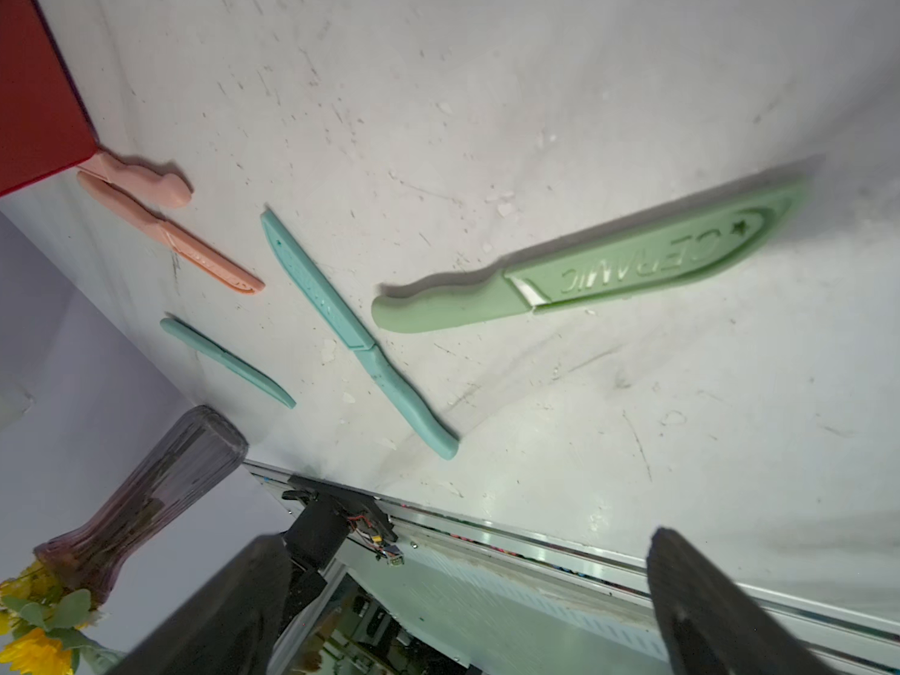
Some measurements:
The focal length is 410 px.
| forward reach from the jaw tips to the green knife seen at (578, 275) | 6.8 cm. |
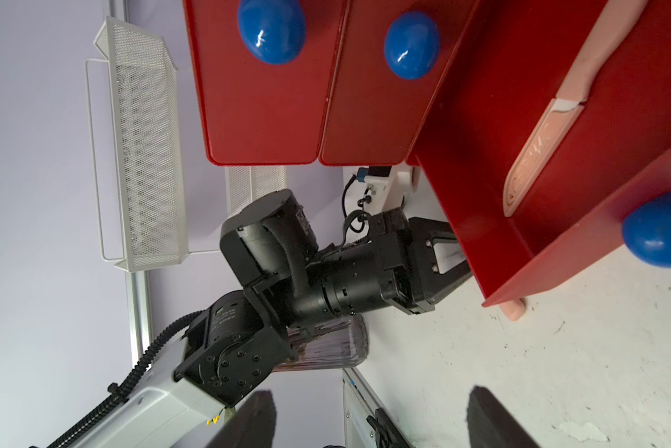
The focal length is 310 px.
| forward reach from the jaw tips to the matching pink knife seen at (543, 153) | 15.1 cm. |
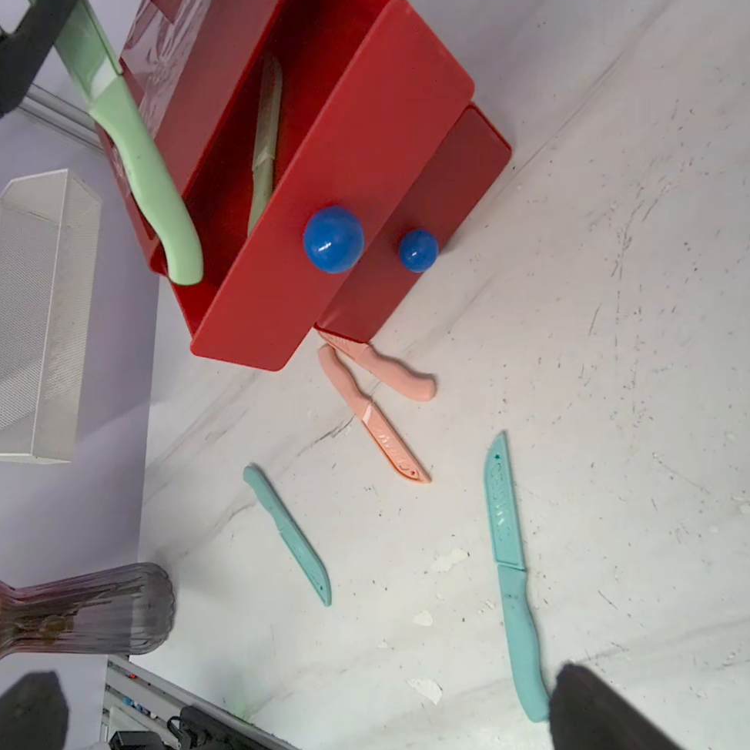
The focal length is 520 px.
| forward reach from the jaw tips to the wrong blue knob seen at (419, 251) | 34.4 cm. |
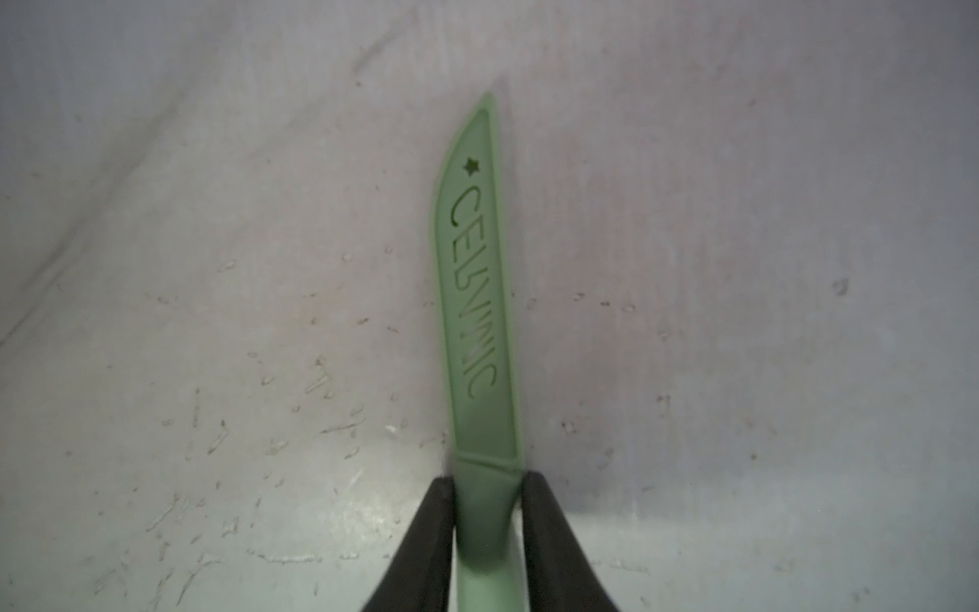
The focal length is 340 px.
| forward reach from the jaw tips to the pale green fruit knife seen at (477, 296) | 1.6 cm. |
